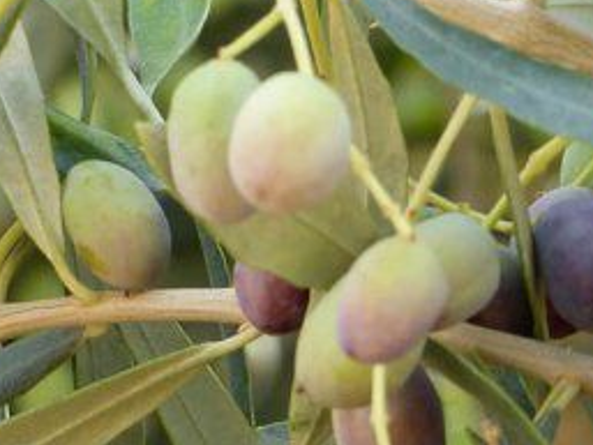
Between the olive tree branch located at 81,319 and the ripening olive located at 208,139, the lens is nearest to the ripening olive.
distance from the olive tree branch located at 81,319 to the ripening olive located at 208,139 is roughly 0.09 m
